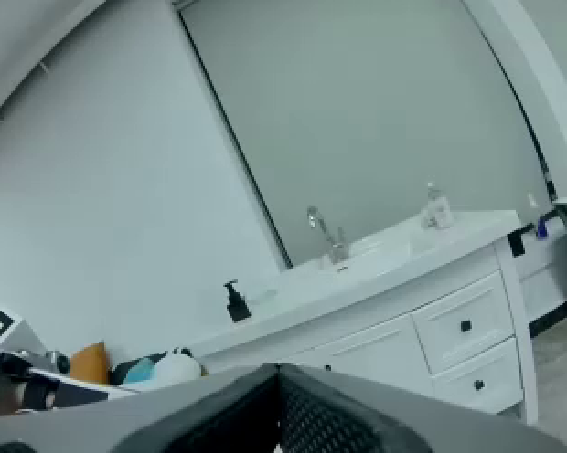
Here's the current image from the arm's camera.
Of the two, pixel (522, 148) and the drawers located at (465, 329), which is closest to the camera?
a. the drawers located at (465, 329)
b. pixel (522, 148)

a

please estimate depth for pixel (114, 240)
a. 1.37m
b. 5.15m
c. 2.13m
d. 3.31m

a

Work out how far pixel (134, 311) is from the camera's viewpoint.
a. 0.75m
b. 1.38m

b

